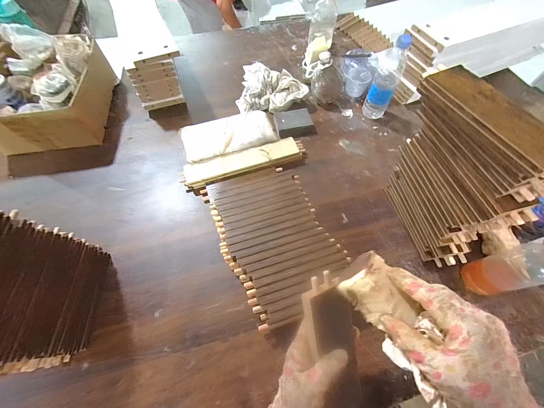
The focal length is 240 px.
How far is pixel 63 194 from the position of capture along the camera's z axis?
0.57 metres

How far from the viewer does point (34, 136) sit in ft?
1.88

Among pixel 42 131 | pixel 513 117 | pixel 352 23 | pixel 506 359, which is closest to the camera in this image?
pixel 506 359

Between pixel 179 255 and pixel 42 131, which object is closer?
pixel 179 255

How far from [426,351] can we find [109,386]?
48.3 cm

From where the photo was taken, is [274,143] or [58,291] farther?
[274,143]

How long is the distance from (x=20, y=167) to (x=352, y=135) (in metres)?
0.86

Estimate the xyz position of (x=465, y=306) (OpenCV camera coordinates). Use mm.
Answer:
(183, 97, 228)

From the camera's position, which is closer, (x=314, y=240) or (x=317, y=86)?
(x=314, y=240)

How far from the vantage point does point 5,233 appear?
12.35 inches

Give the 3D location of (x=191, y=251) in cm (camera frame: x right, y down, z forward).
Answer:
(-17.3, 10.1, 51.7)

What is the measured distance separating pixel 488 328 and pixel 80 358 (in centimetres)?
58.6

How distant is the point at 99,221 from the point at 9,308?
0.24 meters

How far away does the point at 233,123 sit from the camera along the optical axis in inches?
23.61

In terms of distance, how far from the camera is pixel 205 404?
0.39m

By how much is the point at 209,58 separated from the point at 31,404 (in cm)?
94.0

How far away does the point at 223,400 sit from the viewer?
396 mm

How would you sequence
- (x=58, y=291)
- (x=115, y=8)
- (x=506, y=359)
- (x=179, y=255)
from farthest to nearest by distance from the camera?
(x=115, y=8), (x=179, y=255), (x=58, y=291), (x=506, y=359)

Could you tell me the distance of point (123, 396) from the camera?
0.40 meters

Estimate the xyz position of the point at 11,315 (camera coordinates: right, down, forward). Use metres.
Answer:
(-0.341, 0.145, 0.316)

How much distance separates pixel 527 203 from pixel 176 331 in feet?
1.87

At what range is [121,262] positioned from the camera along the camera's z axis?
0.49m

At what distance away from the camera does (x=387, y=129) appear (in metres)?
0.68
